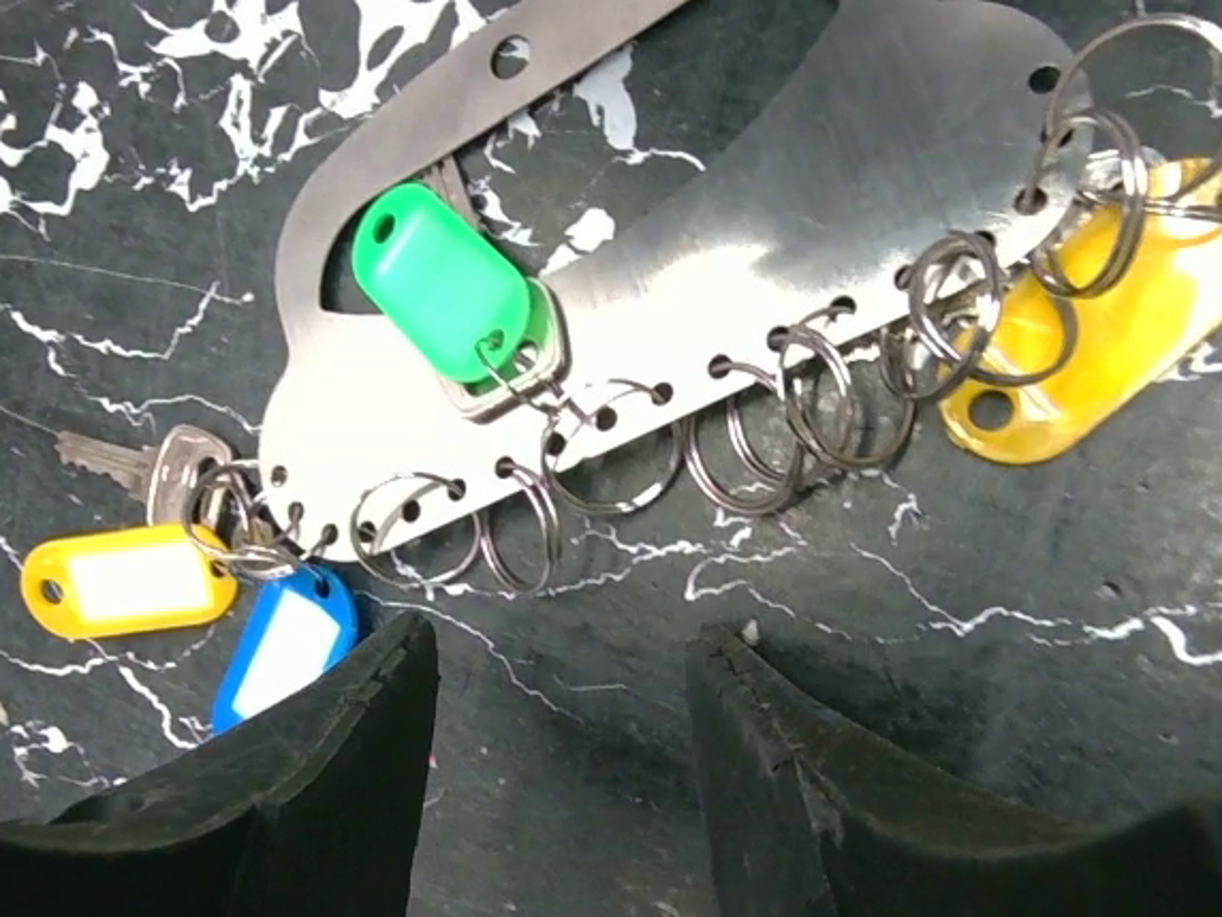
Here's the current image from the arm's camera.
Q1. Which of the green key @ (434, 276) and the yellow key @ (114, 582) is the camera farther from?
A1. yellow key

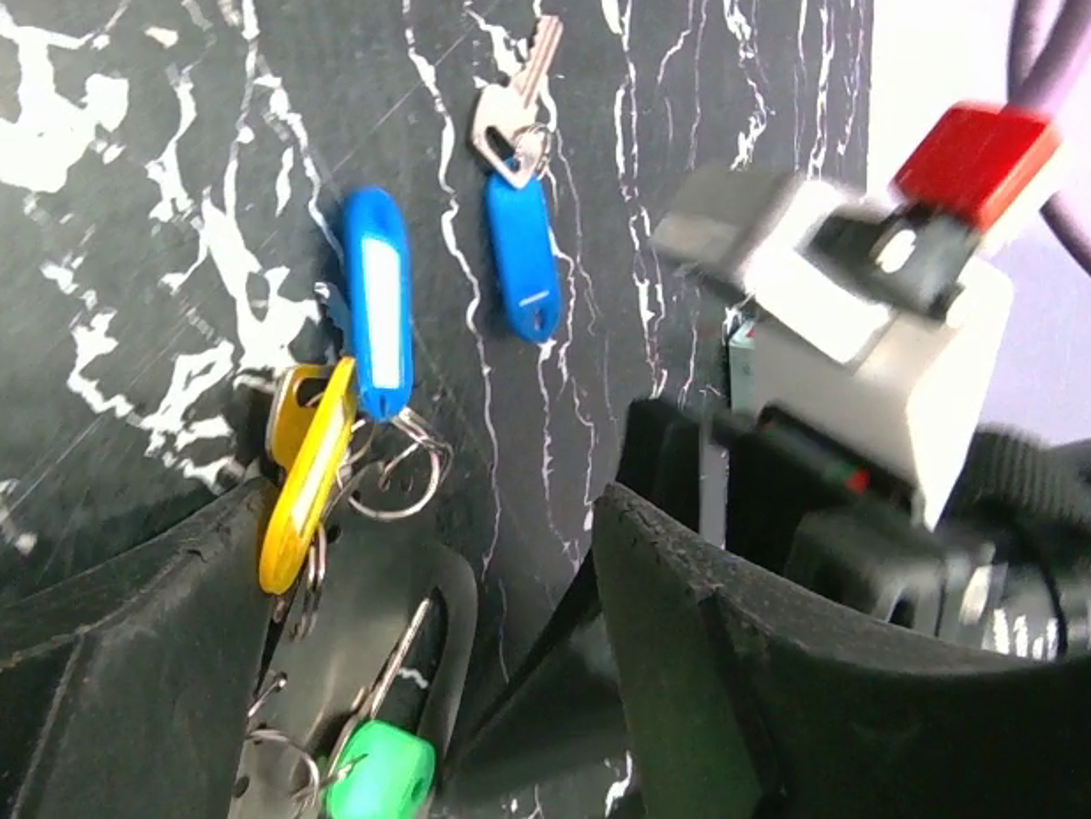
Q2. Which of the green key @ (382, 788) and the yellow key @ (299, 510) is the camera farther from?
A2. green key

